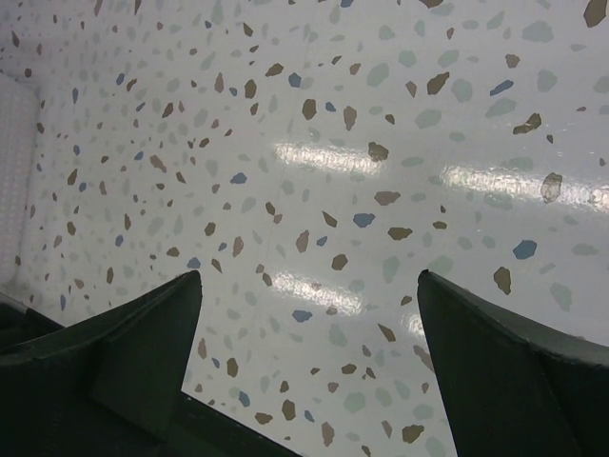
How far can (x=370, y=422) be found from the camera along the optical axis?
30.7 centimetres

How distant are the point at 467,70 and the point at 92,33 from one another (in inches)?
18.28

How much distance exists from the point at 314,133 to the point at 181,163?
0.525ft

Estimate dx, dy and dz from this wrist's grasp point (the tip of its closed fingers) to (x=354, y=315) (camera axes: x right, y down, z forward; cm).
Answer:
(3.7, 5.0, 16.6)

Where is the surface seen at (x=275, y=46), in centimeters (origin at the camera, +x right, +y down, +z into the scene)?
(-3.5, -17.9, 35.3)

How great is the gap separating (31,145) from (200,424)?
45.1 centimetres

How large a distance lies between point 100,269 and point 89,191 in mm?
101

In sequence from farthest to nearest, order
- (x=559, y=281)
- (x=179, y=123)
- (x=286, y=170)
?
(x=179, y=123) → (x=286, y=170) → (x=559, y=281)

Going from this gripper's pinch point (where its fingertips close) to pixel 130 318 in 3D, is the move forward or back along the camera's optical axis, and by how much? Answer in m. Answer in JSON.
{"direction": "back", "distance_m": 0.056}

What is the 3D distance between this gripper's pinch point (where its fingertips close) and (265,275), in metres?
0.21

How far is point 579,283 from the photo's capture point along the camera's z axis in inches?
9.70

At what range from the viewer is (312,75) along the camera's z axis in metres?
0.34

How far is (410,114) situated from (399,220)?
8.5cm

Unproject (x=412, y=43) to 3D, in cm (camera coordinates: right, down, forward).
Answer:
(8.0, -15.3, 29.7)

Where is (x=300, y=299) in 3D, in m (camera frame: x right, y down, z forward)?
(-0.011, 0.058, 0.338)

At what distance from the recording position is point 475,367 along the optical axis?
0.319 feet

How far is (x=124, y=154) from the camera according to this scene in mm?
444

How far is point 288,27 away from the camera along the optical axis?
1.140 feet

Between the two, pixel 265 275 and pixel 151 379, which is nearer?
pixel 151 379

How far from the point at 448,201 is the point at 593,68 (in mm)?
125

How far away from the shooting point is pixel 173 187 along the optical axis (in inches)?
16.07

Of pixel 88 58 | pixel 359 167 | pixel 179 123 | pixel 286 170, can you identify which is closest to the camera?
pixel 359 167

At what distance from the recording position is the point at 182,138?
40.4 centimetres

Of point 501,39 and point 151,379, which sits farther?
point 501,39

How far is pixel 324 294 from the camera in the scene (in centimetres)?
32.7

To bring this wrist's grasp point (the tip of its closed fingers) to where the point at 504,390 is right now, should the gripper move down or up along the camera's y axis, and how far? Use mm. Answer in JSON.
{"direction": "down", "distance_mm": 17}
